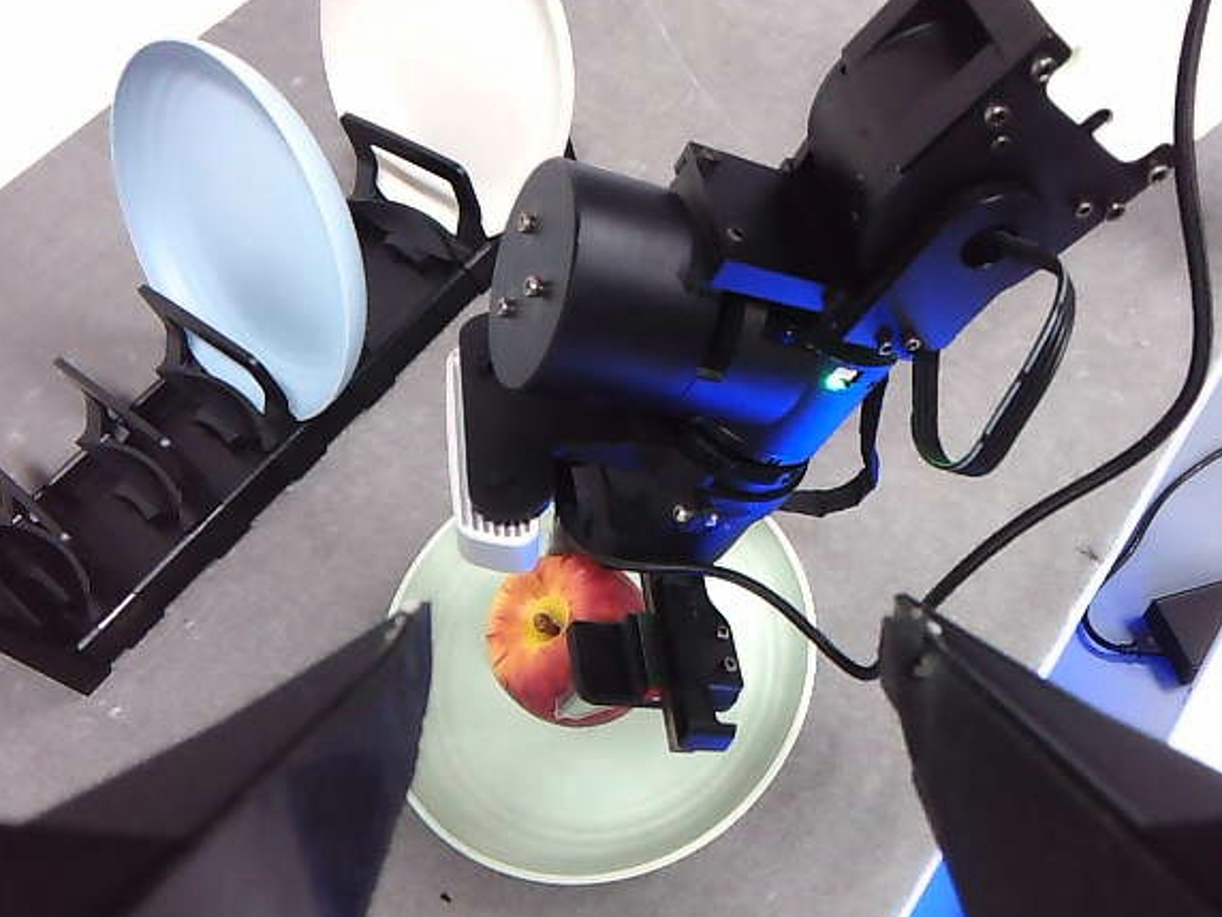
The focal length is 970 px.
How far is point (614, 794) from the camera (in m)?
0.414
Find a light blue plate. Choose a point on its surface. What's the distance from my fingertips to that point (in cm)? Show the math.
Where the fingertips would meet: pixel (660, 631), depth: about 13.3 cm
Light blue plate: pixel (242, 223), depth: about 52.8 cm
Forward = object depth - fingertip depth = 52.8 - 13.3 = 39.5 cm
Right of the fingertips: about -22.7 cm
Down from the fingertips: about -14.2 cm
Total distance = sqrt(forward^2 + right^2 + down^2) = sqrt(39.5^2 + (-22.7)^2 + (-14.2)^2) = 47.7 cm
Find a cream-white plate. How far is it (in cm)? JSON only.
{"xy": [447, 52], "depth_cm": 58.6}
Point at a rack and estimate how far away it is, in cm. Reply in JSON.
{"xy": [88, 541], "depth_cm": 52.4}
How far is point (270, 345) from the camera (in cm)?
54.5
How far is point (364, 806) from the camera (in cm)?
10.7
